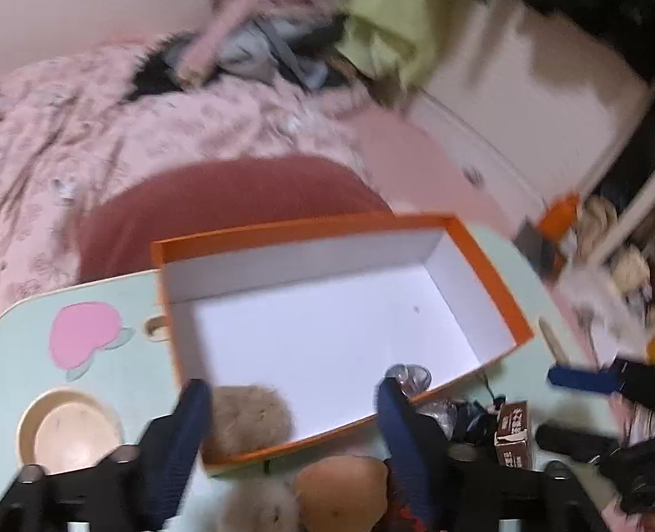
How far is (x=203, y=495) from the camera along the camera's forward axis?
0.155 m

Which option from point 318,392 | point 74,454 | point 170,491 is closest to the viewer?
point 170,491

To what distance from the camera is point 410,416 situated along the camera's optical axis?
92 mm

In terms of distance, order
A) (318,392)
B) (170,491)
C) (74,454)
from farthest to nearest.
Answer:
(318,392), (74,454), (170,491)

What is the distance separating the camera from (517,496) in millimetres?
58

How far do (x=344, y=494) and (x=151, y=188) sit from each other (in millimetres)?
272

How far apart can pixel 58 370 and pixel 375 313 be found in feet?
0.783

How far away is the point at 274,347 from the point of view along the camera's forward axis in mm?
227

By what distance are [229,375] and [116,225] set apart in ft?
0.507

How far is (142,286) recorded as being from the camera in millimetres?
228

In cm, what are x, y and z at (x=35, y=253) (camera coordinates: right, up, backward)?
(-33.3, 2.2, -29.4)

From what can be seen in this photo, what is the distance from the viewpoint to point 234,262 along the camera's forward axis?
22.2cm

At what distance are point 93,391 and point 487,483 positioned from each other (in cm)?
21.2

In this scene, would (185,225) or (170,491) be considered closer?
(170,491)

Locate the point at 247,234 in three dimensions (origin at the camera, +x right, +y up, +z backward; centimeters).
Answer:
(-4.9, 2.0, -20.9)

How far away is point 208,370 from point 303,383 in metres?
0.062

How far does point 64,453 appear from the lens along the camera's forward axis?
136 mm

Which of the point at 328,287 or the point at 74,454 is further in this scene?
the point at 328,287

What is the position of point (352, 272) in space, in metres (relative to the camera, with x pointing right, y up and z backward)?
(0.021, -0.006, -0.290)

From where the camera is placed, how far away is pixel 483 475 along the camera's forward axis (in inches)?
2.52

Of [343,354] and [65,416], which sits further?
[343,354]

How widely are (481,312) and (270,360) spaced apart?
18.4 cm

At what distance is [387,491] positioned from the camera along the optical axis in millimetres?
156
